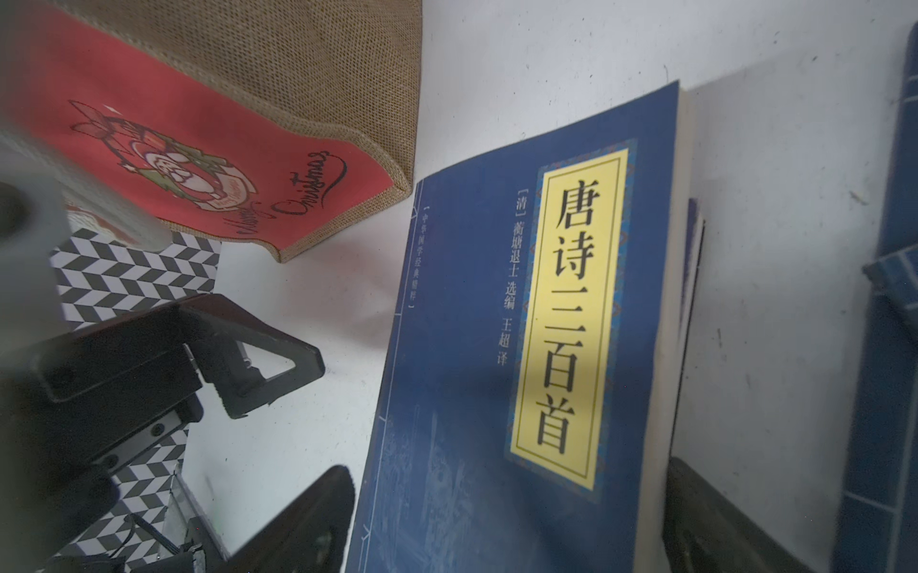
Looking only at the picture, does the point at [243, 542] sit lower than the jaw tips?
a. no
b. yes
b

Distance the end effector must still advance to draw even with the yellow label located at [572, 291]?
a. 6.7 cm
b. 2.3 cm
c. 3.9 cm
b

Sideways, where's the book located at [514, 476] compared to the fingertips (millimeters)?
10 mm to the right

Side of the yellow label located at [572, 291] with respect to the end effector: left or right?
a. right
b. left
a

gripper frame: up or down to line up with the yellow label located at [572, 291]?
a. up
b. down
a

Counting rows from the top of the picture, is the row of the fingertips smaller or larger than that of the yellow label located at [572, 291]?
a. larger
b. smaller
a

